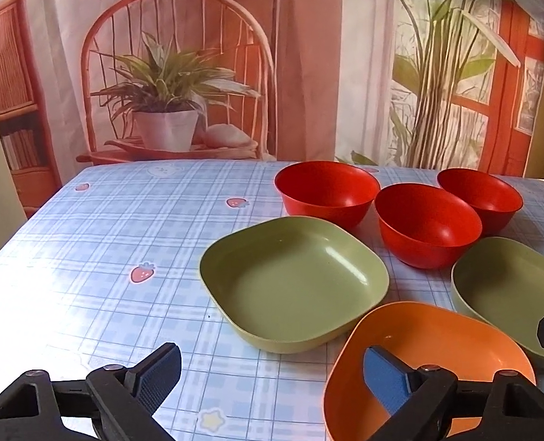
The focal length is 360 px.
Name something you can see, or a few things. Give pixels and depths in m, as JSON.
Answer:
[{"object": "printed backdrop", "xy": [181, 60], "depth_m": 0.586}, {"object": "blue checked tablecloth", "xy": [109, 252], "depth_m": 0.383}, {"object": "orange plate", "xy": [427, 352], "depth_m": 0.257}, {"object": "green plate", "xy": [294, 281], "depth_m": 0.324}]

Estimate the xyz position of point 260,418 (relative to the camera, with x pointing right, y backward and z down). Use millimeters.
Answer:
(-8, -220, 133)

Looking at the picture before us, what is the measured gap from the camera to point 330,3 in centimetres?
50.1

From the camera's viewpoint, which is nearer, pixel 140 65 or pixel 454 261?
pixel 454 261

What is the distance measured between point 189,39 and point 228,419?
575 mm

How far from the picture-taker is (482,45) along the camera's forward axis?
48.3 cm

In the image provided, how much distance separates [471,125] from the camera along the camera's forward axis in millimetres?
564

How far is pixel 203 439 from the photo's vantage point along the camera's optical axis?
206 mm

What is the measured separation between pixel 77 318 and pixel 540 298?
0.461 meters

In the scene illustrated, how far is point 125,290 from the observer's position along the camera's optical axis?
331 mm

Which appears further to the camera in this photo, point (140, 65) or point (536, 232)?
point (140, 65)

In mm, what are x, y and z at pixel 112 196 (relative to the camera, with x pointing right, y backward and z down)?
(-228, -491, -38)

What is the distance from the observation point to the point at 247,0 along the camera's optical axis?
51.5cm

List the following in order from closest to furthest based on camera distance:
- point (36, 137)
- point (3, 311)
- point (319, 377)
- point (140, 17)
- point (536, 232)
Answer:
point (319, 377), point (3, 311), point (536, 232), point (140, 17), point (36, 137)

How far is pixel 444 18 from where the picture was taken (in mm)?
475

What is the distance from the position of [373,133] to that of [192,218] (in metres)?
0.366

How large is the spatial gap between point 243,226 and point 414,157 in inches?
15.17

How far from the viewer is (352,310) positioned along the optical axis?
11.48 inches
